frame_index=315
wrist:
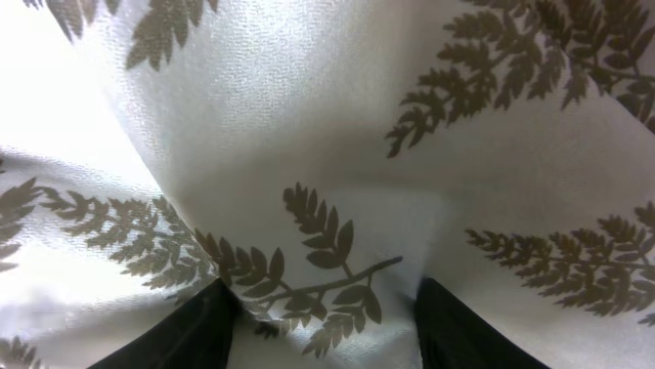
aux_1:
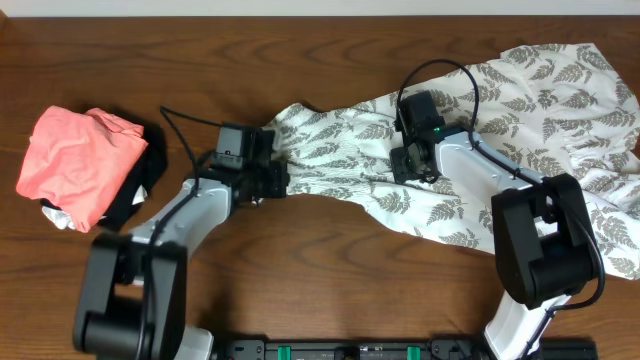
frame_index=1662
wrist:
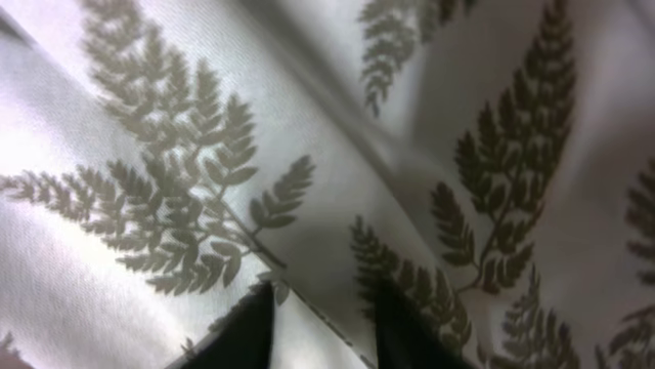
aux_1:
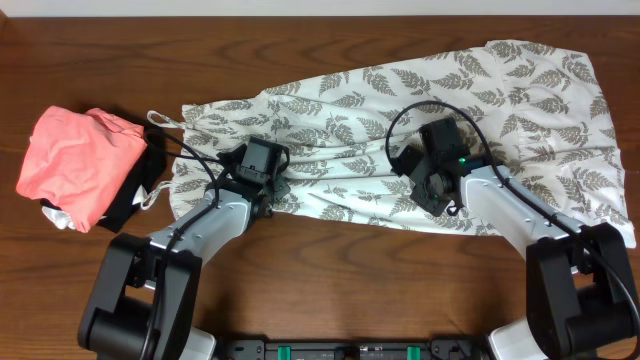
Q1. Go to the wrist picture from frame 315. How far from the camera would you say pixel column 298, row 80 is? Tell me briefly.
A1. Around 0.073 m.

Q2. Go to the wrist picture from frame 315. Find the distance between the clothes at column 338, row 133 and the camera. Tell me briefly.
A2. Looks like 0.077 m.

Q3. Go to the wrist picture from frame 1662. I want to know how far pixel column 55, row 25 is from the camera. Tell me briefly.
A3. Maybe 0.075 m.

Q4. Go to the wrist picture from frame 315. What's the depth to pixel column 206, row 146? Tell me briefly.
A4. Around 0.075 m.

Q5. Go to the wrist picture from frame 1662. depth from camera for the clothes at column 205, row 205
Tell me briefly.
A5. Around 0.089 m.

